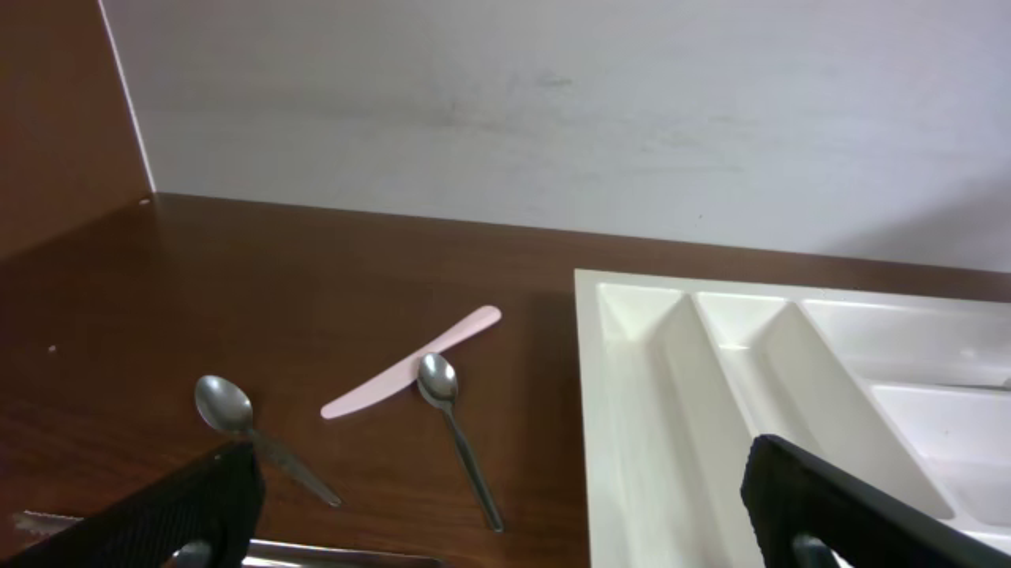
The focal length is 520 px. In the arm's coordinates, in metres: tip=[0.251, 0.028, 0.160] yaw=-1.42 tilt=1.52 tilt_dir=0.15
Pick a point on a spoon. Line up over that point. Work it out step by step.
Spoon: pixel (436, 376)
Going straight down, the gripper lands: below the picture
Offset right in the picture: about -0.040 m
Offset up in the picture: about 0.208 m
Picture right, in the arm's axes = (cos(yaw), sin(yaw)) = (cos(-1.42), sin(-1.42)) = (0.150, -0.989)
Picture up, in the arm's axes = (-sin(yaw), cos(yaw)) = (0.989, 0.150)
Move = offset right * picture right + offset up * picture up = -0.040 * (0.150, -0.989) + 0.208 * (0.989, 0.150) = (0.200, 0.071) m
Target = tip + move = (0.251, 0.028) + (0.200, 0.071) = (0.451, 0.099) m
Distance to move = sqrt(0.200^2 + 0.071^2) = 0.212 m
Lined up already (within 0.02 m)? 0.212 >= 0.02, so no
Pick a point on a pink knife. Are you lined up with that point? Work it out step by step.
Pink knife: pixel (387, 384)
Going straight down, the gripper lands: below the picture
Offset right in the picture: about -0.076 m
Offset up in the picture: about 0.217 m
Picture right, in the arm's axes = (cos(yaw), sin(yaw)) = (cos(-1.42), sin(-1.42)) = (0.150, -0.989)
Picture up, in the arm's axes = (-sin(yaw), cos(yaw)) = (0.989, 0.150)
Move = offset right * picture right + offset up * picture up = -0.076 * (0.150, -0.989) + 0.217 * (0.989, 0.150) = (0.203, 0.108) m
Target = tip + move = (0.251, 0.028) + (0.203, 0.108) = (0.454, 0.136) m
Distance to move = sqrt(0.203^2 + 0.108^2) = 0.230 m
Lined up (within 0.02 m)? 0.230 >= 0.02, so no
